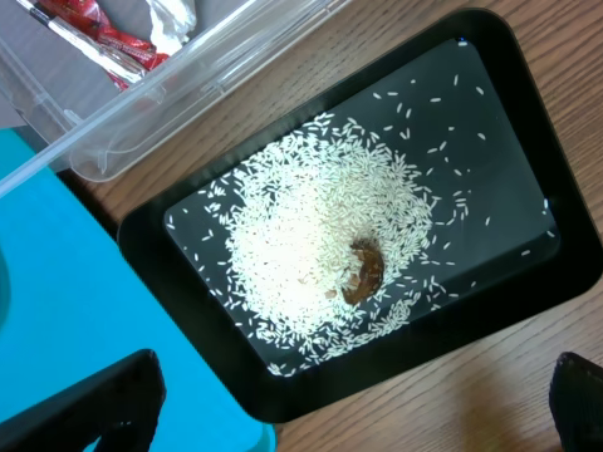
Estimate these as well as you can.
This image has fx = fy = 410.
In order to align with the rice-strewn black tray near <524, 251>, should the arm translate left or right?
1: right
2: left
1
How far is the rice-strewn black tray near <524, 251> beyond where the jaws currently end, along the gripper axis?
1: 26.8 cm
2: 18.6 cm
2
